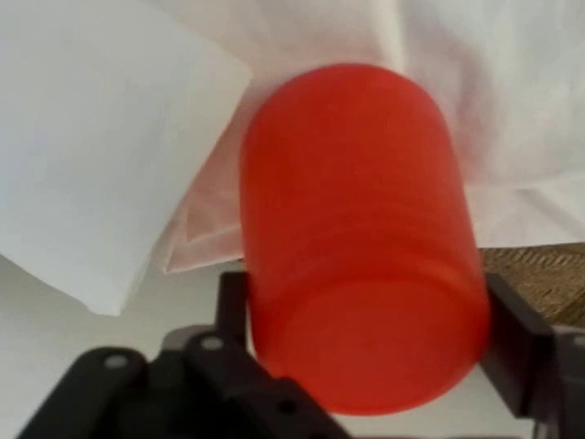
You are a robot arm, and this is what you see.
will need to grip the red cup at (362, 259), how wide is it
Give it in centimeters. I'd put it at 6.1 cm.
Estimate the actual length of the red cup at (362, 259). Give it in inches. It's 4.1 in long.
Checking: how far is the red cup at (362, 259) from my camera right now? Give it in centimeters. The camera is 14.1 cm from the red cup at (362, 259).
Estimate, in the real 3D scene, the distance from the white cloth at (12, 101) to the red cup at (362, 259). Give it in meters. I get 0.105 m.
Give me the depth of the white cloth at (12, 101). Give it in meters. Its depth is about 0.165 m.
